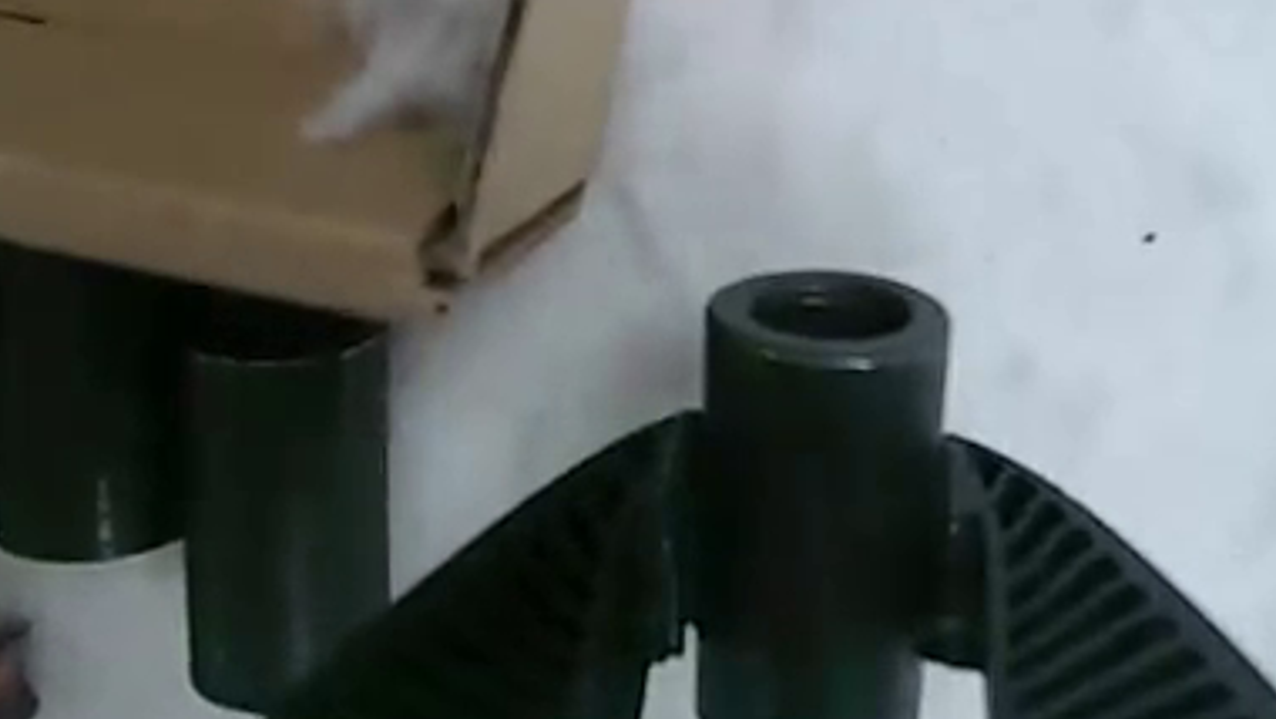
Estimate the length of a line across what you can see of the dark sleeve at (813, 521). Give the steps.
Real size ≈ 1.9 cm
Endpoints: (700, 508), (950, 538)
Size in pixels = √((950 - 700)² + (538 - 508)²) = 252 px
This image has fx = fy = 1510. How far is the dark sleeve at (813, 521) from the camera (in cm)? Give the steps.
Depth = focal length × real size / size in pixels = 1510 × 1.9 / 252 = 11.4 cm
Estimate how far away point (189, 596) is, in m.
0.130
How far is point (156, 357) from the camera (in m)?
0.129
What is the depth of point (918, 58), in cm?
12.4
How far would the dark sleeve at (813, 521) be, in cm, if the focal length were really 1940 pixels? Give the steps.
Depth = focal length × real size / size in pixels = 1940 × 1.9 / 252 = 14.6 cm
